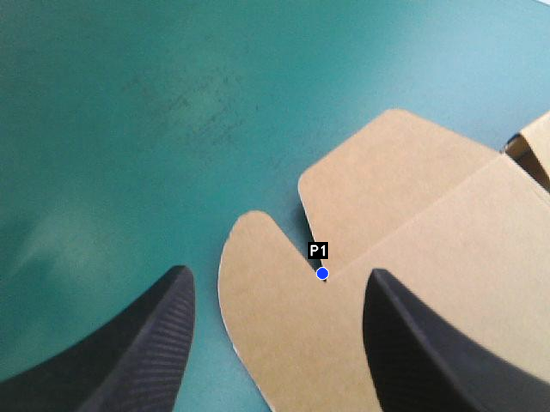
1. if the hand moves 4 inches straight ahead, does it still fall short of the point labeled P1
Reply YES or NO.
YES.
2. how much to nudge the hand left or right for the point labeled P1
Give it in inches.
1.7 inches right.
